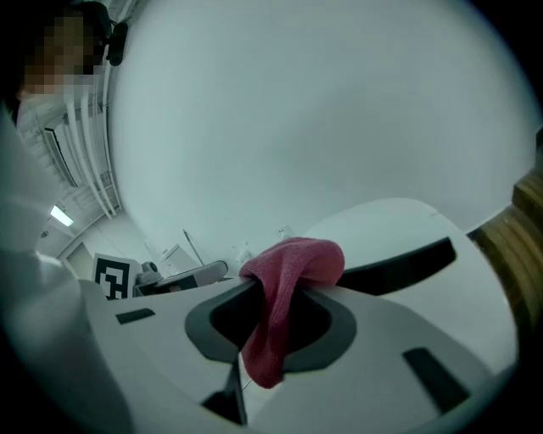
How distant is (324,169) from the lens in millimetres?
381

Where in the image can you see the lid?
(398, 225)

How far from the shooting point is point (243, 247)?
76.8 cm

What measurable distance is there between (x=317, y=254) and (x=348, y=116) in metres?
0.39

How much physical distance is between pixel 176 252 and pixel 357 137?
0.98m

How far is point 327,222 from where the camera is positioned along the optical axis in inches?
13.58

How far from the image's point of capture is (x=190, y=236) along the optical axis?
99.4 cm

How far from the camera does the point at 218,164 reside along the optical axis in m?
0.52

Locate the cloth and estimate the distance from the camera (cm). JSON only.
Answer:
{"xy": [293, 258], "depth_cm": 9.1}

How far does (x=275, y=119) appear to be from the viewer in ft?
1.15

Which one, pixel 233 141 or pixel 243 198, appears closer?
pixel 233 141

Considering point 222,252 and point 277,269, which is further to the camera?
point 222,252

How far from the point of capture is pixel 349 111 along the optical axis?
0.26 m

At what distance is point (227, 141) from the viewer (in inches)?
17.59

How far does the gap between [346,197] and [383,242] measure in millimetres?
253

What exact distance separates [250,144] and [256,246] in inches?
20.32

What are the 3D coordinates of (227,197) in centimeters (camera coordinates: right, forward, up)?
(-21.6, 60.6, 8.0)

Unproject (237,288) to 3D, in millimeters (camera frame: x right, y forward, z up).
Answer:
(-23, 76, -49)

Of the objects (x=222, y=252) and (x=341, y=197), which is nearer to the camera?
(x=341, y=197)
